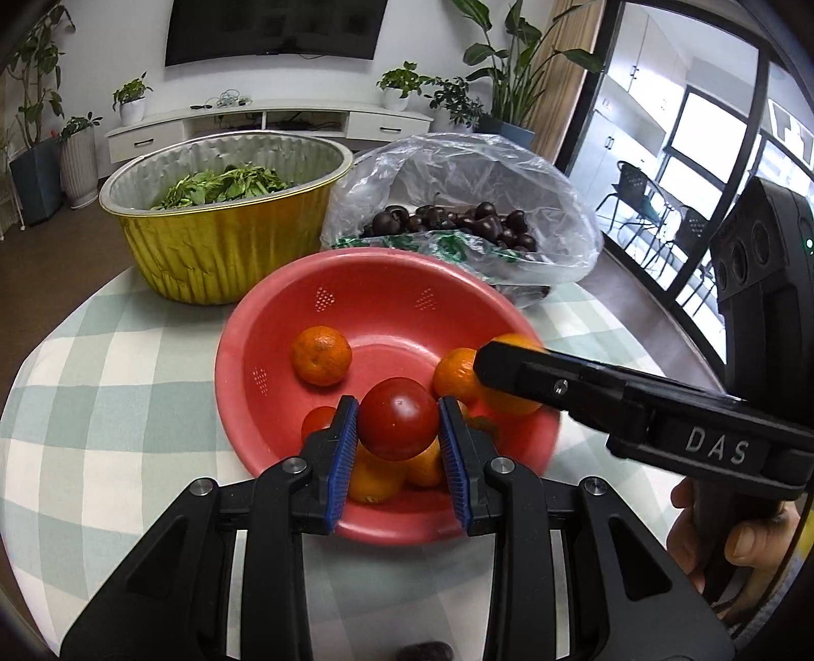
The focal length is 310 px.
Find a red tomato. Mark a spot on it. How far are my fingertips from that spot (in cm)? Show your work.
Where the fingertips would meet: at (396, 407), depth ≈ 13.1 cm
Red tomato: at (397, 421), depth ≈ 10.6 cm
Forward = object depth − fingertip depth = 10.6 − 13.1 = -2.5 cm
Right of the fingertips ≈ 0.0 cm
Down from the fingertips ≈ -0.2 cm
Distance = √(forward² + right² + down²) = √((-2.5)² + 0.0² + (-0.2)²) = 2.5 cm
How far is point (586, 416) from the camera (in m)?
0.089
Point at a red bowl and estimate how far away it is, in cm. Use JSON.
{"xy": [402, 308], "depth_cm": 24.5}
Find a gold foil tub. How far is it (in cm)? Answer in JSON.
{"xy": [204, 256], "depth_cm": 19.1}
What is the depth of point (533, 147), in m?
2.071
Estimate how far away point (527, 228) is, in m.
0.340
